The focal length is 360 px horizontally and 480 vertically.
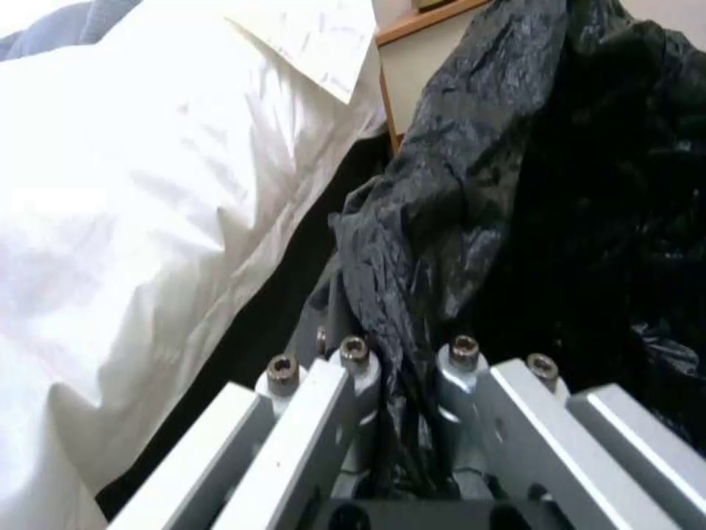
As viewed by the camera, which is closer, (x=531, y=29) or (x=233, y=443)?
(x=233, y=443)

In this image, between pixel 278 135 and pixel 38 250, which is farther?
pixel 278 135

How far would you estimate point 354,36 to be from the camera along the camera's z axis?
51.0 cm

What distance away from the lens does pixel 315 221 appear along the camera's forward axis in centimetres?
61.7

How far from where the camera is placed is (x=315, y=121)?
0.544 meters

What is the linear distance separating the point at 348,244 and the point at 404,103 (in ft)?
2.357

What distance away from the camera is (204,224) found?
344 millimetres

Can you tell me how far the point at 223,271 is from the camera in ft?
1.201

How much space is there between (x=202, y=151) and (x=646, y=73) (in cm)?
35.2

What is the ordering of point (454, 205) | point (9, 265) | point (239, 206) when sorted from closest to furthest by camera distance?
1. point (454, 205)
2. point (9, 265)
3. point (239, 206)

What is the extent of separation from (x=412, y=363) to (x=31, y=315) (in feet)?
0.787

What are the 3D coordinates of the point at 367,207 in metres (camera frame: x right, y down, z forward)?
(0.005, -0.014, 0.120)

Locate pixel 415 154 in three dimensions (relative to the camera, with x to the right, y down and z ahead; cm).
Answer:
(2.2, -2.8, 12.3)

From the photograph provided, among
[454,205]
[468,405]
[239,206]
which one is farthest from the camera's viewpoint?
[239,206]

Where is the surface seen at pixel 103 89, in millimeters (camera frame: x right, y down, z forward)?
(-213, -111, 303)

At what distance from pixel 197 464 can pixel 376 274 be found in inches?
2.42

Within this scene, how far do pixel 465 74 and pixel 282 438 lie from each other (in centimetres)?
11.0

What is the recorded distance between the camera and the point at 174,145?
339 millimetres

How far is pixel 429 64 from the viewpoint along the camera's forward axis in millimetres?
729

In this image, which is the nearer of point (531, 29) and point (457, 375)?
point (457, 375)

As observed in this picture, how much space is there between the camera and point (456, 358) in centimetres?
9.5

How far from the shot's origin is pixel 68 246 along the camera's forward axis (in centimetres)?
24.1

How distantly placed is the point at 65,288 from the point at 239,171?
7.86 inches
